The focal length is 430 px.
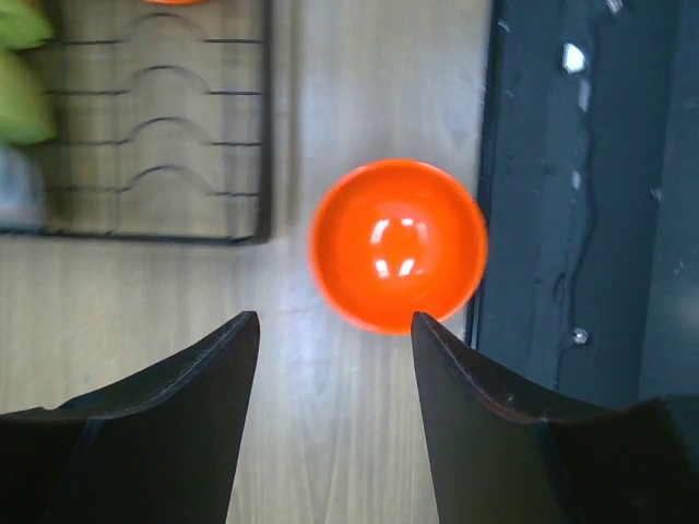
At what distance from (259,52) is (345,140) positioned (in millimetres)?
92

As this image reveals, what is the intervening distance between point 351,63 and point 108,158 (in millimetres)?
202

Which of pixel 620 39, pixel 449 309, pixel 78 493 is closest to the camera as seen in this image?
pixel 78 493

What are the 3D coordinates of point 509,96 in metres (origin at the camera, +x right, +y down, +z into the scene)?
(0.115, -0.125, 0.312)

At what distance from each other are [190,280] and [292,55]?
0.190 m

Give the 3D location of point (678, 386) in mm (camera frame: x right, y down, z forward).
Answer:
(249, 91, 322)

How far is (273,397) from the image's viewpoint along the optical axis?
344 millimetres

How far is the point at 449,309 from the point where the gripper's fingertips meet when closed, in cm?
13.9

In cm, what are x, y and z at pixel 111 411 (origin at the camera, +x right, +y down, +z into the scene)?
(-3.8, 2.3, 6.7)

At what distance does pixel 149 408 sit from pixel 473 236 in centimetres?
23.1

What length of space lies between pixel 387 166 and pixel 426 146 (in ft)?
0.220

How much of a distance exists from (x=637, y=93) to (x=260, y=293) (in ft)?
1.035

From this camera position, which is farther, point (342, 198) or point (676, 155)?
point (676, 155)

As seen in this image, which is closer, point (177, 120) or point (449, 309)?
point (449, 309)

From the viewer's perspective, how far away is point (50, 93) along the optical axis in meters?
0.327

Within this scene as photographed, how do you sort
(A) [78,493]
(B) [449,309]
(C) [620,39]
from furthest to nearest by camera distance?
(C) [620,39], (B) [449,309], (A) [78,493]

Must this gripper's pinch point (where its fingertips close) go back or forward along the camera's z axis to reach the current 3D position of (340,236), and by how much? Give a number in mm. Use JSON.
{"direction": "forward", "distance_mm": 144}

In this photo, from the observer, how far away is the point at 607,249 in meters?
0.316

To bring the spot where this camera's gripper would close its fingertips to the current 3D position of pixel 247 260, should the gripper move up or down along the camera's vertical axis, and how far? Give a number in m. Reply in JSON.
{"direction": "up", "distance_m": 0.024}

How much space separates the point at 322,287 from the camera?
274mm

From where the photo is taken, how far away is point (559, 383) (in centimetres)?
32.7

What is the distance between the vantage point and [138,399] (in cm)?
7.6

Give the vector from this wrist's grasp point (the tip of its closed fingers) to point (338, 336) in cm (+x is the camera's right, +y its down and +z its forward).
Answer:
(-0.5, 3.6, 18.7)

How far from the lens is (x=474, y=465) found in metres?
0.075

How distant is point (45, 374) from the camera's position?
0.354m

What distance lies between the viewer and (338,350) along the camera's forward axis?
1.106 feet
